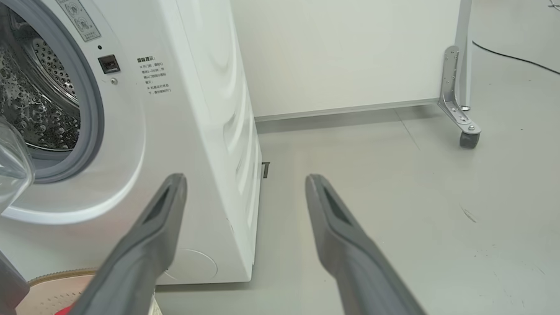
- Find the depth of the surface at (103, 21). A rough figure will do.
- 31 cm
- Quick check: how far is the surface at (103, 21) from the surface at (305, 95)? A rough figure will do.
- 71 cm
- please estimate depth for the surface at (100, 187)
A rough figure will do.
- 45 cm
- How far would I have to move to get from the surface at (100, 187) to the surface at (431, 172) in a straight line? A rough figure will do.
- 75 cm
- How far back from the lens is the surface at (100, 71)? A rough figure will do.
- 34 cm
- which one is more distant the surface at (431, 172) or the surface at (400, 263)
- the surface at (431, 172)
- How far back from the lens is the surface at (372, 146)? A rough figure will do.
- 94 cm
